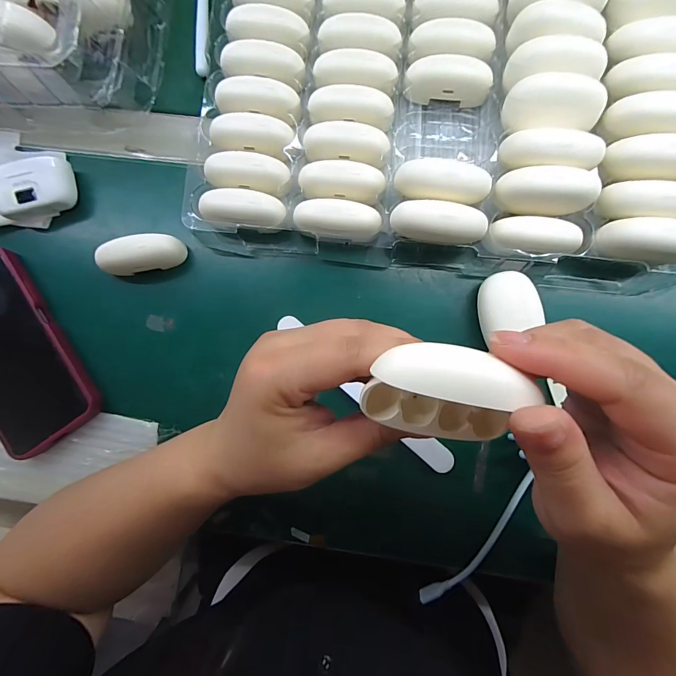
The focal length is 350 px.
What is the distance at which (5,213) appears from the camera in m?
0.284

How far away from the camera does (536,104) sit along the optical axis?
0.822ft

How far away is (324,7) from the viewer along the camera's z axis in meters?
0.286

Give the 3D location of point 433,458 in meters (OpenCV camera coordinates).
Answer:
(0.074, 0.093, 0.270)

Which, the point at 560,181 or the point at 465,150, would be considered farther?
the point at 465,150

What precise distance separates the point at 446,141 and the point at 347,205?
106 mm

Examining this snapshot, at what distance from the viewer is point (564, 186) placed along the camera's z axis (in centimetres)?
24.5

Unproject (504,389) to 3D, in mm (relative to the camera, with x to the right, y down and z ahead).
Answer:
(59, 18, 124)

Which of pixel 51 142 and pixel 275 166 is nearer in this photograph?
pixel 275 166

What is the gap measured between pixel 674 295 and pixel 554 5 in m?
0.235

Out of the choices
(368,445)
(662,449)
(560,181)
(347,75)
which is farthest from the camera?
(347,75)

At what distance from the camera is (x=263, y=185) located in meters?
0.273

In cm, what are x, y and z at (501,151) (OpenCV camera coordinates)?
(12.2, -13.9, 26.1)

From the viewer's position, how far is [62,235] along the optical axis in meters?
0.306

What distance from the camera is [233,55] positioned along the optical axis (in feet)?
0.901

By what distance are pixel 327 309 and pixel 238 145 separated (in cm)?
14.8

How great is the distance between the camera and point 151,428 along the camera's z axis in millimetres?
288

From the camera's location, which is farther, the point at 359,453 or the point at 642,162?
the point at 642,162

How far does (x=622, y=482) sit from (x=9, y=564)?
1.095ft

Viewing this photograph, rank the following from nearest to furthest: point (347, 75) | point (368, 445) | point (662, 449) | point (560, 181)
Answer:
1. point (662, 449)
2. point (368, 445)
3. point (560, 181)
4. point (347, 75)

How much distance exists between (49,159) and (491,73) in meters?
0.358

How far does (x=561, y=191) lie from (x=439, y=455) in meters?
0.210

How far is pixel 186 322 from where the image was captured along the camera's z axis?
0.295 meters
